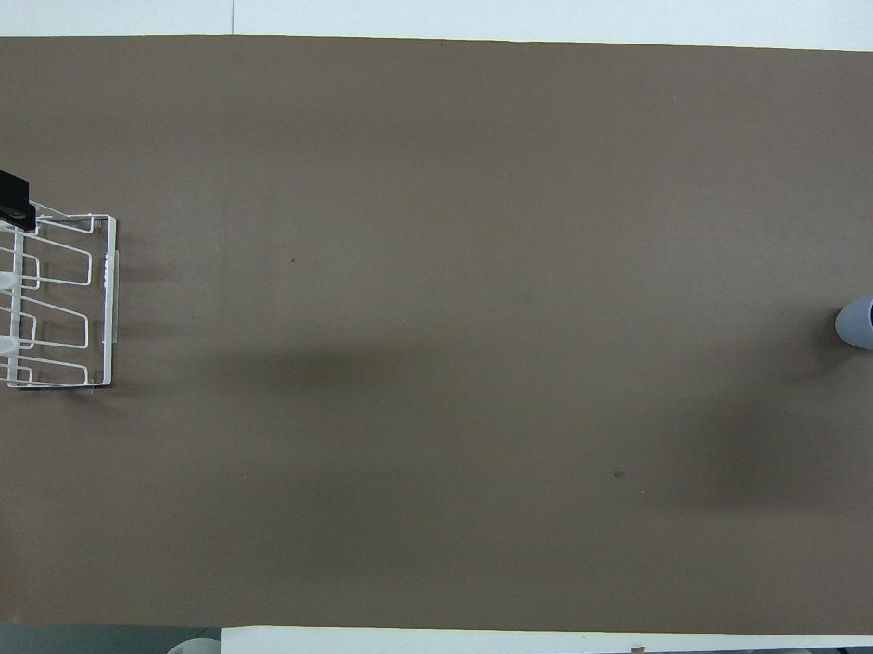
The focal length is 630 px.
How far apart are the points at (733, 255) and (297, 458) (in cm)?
64.8
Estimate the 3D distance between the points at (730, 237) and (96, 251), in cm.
86.3
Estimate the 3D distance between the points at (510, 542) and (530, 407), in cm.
17.9
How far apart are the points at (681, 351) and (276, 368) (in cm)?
54.5
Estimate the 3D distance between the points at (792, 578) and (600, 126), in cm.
65.7
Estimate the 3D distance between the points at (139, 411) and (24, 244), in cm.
28.1
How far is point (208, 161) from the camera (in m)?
0.870
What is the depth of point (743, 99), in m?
0.884
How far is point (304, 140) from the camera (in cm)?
87.8
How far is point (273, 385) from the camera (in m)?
0.845
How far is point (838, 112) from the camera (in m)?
0.881
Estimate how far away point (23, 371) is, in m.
0.837
